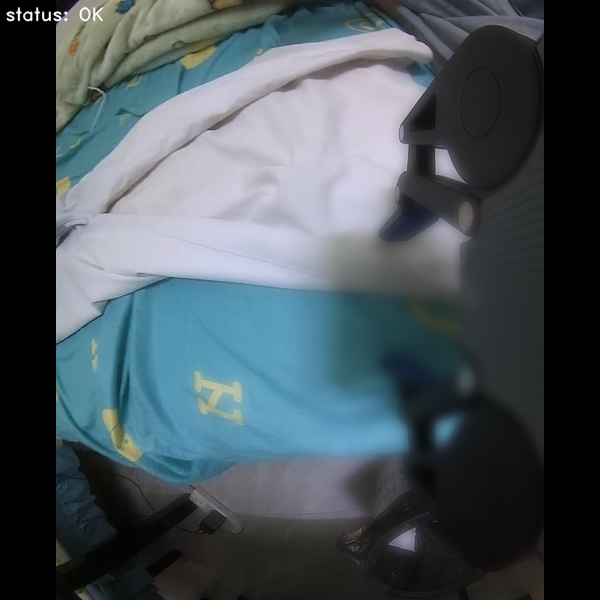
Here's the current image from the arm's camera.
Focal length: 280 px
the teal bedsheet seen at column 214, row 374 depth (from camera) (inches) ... 8.4
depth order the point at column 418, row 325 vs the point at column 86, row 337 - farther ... point at column 86, row 337
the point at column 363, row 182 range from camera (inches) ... 7.4
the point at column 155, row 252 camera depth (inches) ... 8.3
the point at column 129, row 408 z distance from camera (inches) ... 9.0
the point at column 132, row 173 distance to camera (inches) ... 9.3
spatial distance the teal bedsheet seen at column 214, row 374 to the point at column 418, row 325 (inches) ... 6.4
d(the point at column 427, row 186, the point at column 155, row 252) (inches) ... 8.7
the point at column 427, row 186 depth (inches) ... 3.0
